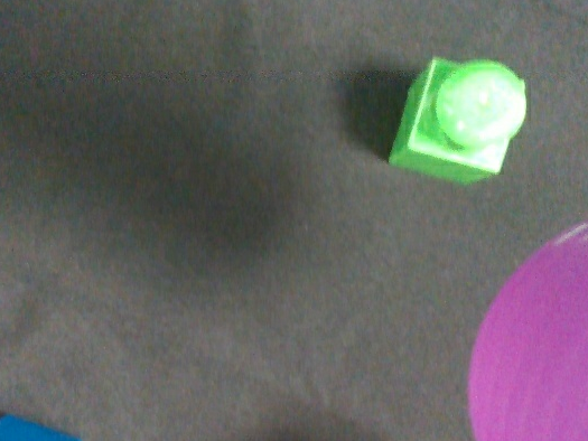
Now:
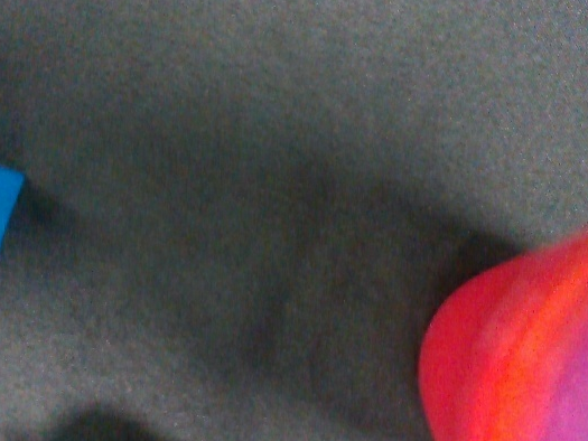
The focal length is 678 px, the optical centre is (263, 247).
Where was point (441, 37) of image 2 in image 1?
[376, 349]
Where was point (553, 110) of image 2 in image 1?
[455, 403]
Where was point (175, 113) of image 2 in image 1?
[189, 399]
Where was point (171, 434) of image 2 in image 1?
out of view
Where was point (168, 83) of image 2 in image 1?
[184, 378]
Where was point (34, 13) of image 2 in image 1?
[90, 328]
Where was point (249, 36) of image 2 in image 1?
[241, 345]
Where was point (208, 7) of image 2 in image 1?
[213, 324]
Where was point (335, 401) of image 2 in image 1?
out of view
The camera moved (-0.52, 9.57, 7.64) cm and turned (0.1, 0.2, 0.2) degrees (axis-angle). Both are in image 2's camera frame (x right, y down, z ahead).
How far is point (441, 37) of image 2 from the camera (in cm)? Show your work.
Match in image 1: (376, 349)
Lens distortion: small
Corrected for the turn = (376, 349) rotated by (-0.1, -0.2, -0.2) degrees = (374, 350)
Parallax in y = 350 - 37 = 313 px
Pixels from centre = 350 - 247 = 103 px
Depth = (focal length * move down - pixels from centre * move ahead) / parallax = (678 * 9.57 - 103 * 7.64) / 313 = (6488.46 - 786.92) / 313 = 5701.54 / 313 = 18.2 cm
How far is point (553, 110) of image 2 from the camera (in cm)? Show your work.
Match in image 1: (455, 403)
Lens distortion: small
Corrected for the turn = (455, 403) rotated by (-0.1, -0.2, -0.2) degrees = (453, 403)
Parallax in y = 403 - 110 = 293 px
Pixels from centre = 403 - 247 = 156 px
Depth = (focal length * move down - pixels from centre * move ahead) / parallax = (678 * 9.57 - 156 * 7.64) / 293 = (6488.46 - 1191.84) / 293 = 5296.62 / 293 = 18.1 cm
